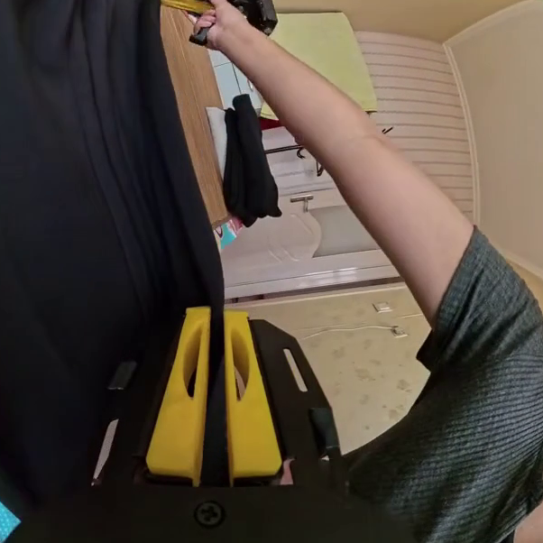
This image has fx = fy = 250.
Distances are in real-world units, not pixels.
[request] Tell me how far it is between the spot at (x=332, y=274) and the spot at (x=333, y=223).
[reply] 0.56 m
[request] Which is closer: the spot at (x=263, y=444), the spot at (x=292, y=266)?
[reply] The spot at (x=263, y=444)
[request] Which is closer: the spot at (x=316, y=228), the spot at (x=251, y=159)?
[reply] The spot at (x=251, y=159)
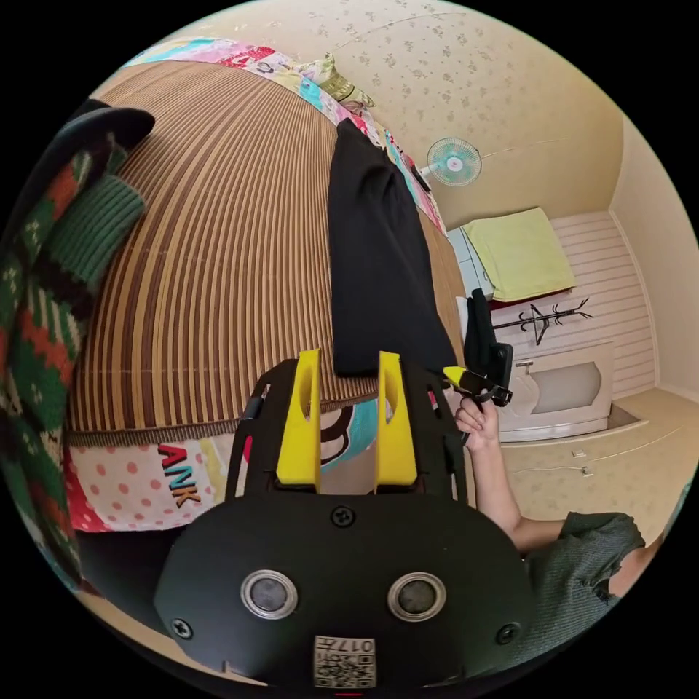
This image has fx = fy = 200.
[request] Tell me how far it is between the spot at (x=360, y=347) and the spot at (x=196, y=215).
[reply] 0.30 m
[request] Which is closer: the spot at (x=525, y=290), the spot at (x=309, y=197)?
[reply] The spot at (x=309, y=197)
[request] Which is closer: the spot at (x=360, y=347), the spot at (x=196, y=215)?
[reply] The spot at (x=196, y=215)
